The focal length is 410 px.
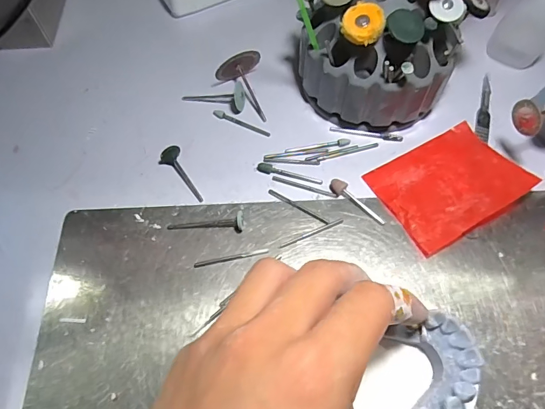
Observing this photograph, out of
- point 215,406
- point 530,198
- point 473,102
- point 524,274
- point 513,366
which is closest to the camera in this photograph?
point 215,406

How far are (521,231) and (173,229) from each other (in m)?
0.213

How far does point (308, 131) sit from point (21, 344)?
21.6 centimetres

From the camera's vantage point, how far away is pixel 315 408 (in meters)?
0.125

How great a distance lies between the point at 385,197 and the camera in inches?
10.21

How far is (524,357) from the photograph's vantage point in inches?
8.49

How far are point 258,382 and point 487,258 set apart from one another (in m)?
0.174

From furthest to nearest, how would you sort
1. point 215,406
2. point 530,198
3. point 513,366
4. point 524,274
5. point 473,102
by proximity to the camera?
point 473,102 > point 530,198 > point 524,274 > point 513,366 > point 215,406

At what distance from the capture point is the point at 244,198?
263mm

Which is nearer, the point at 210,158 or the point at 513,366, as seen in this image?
the point at 513,366

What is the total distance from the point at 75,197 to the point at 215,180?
9.0cm

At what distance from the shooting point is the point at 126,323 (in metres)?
0.224

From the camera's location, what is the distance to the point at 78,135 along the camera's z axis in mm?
287

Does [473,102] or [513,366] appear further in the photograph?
[473,102]

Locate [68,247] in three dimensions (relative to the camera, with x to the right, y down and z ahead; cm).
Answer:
(-12.2, 2.6, 24.6)

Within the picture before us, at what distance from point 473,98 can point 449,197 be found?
9.6cm

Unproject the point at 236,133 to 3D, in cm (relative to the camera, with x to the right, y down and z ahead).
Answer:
(-2.5, -5.0, 28.7)

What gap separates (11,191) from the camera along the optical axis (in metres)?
0.263

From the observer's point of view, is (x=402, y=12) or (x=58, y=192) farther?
(x=58, y=192)

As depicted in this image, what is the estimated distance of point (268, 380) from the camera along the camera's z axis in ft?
0.421

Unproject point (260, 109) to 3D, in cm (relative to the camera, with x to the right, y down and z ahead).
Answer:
(-0.8, -6.8, 29.6)

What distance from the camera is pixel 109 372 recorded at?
0.213 metres

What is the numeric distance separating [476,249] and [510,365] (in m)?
0.065
